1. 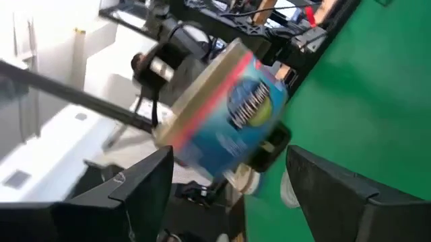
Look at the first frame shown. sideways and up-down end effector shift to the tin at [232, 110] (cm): 0 to the left, then 2 up
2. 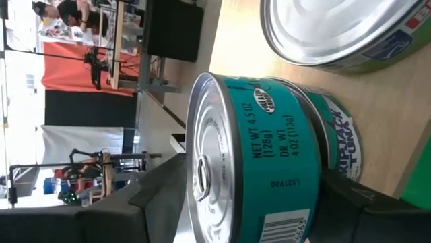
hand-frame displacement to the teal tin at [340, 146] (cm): 4 to the right, then 1 up, then 1 back
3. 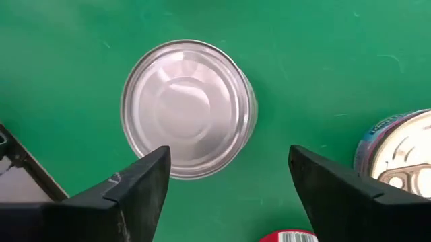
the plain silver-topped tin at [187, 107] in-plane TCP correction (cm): 3 to the left, then 2 up
